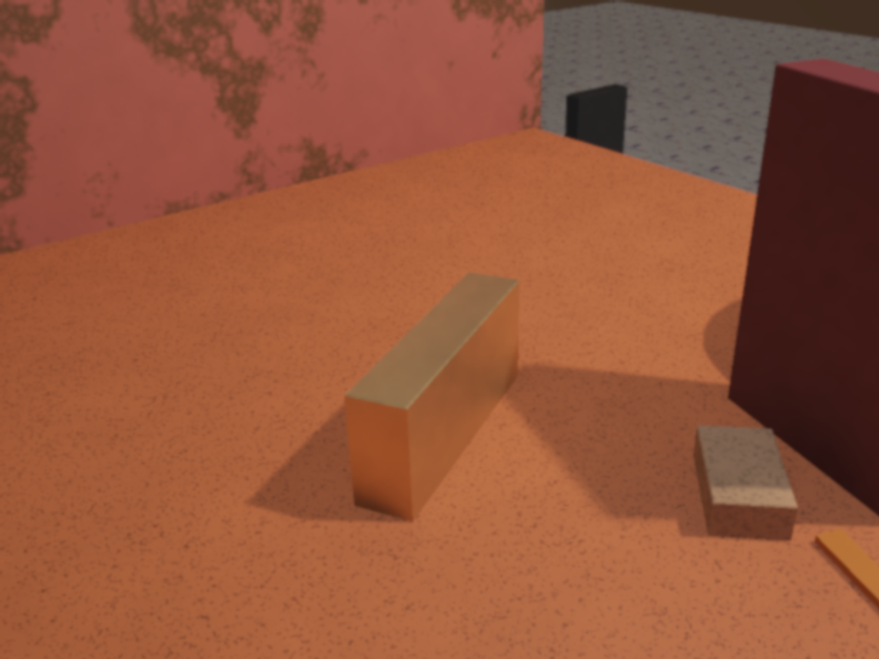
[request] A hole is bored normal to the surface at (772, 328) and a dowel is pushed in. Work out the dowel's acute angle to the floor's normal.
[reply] 90°
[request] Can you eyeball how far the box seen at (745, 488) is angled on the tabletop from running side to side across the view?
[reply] 82°
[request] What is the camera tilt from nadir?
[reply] 62°
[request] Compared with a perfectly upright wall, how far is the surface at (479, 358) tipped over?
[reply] 0°
